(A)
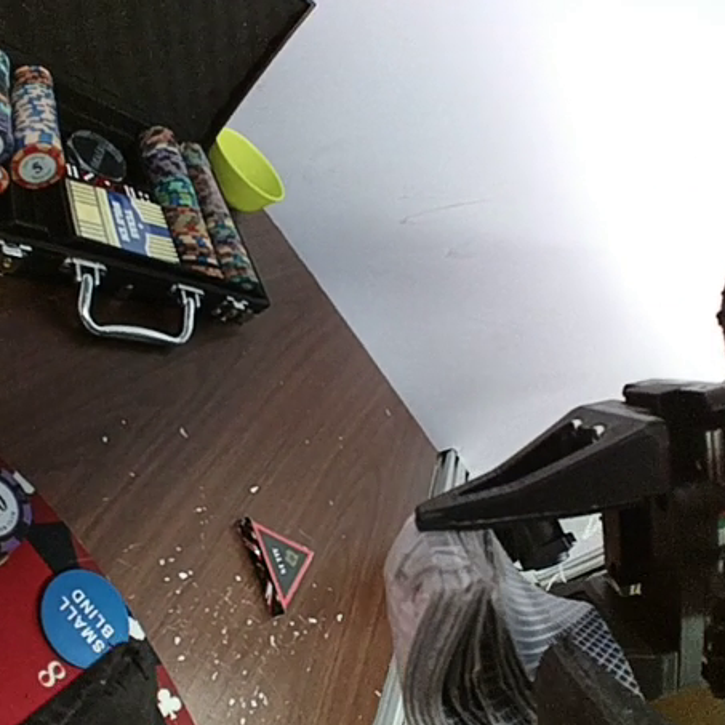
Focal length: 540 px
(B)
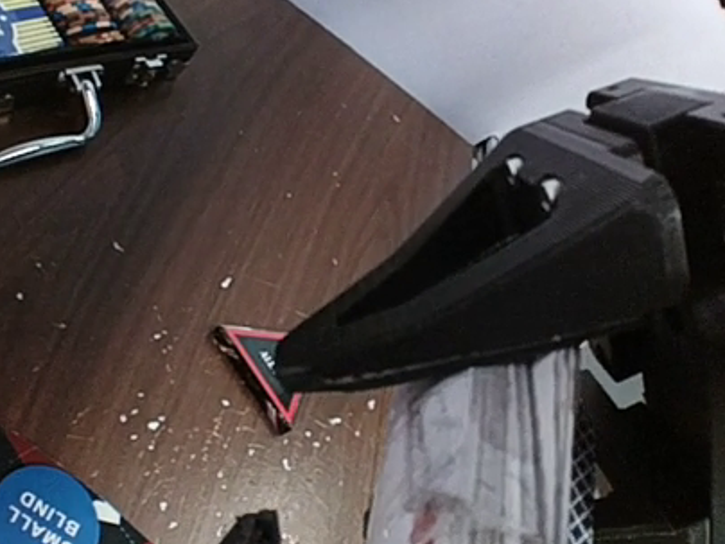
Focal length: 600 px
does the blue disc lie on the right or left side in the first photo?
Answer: left
